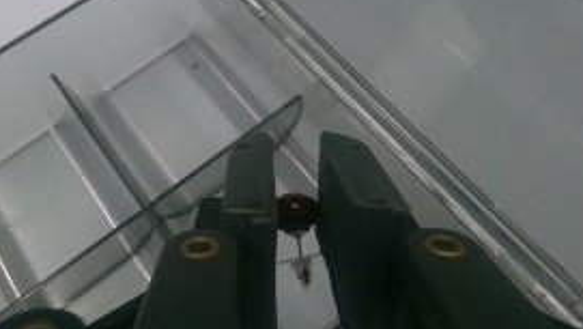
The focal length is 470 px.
lens-to-small dark red earring @ (297,209) distance (cm):
9.1
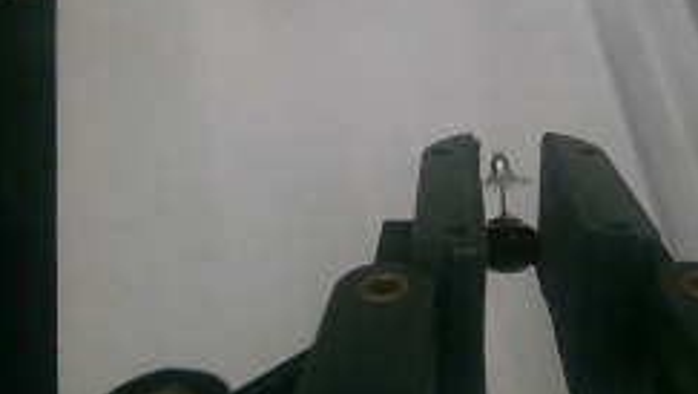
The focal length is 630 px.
lens-to-pixel (58,79) distance (cm):
17.2
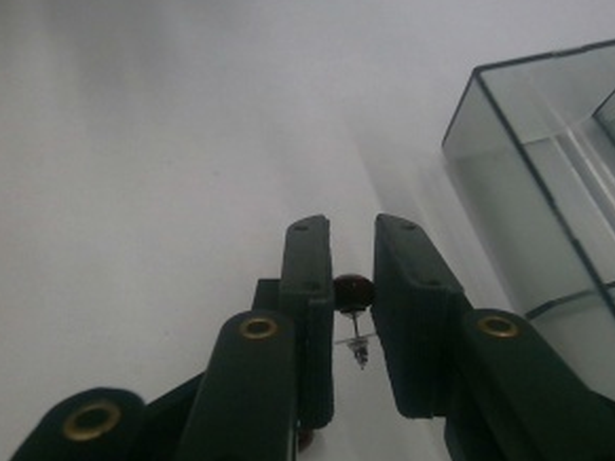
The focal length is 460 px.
lens-to-pixel (563,151) distance (cm):
16.7
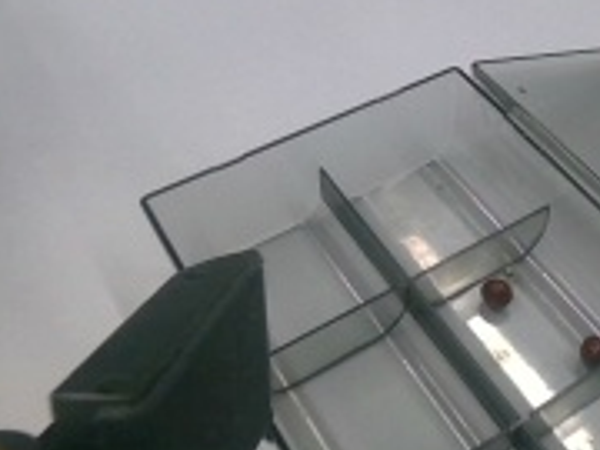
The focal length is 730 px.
lens-to-box @ (235,231) distance (cm):
26.9
